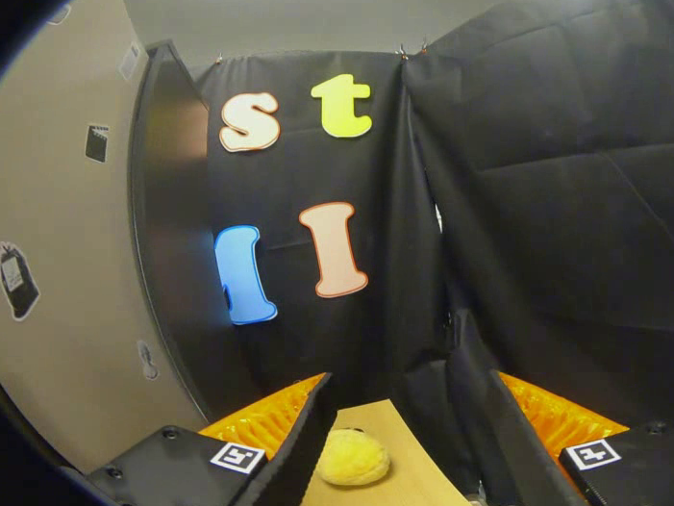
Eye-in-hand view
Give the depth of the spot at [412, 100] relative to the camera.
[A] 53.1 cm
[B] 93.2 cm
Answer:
B
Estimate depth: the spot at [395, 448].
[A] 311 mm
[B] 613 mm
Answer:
B
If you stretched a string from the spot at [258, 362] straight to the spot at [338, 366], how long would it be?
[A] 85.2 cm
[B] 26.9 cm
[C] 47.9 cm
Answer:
B
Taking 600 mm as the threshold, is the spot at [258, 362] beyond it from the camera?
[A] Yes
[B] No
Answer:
A
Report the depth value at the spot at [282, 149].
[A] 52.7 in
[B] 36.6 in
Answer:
B
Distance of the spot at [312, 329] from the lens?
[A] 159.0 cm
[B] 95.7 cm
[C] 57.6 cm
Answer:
B
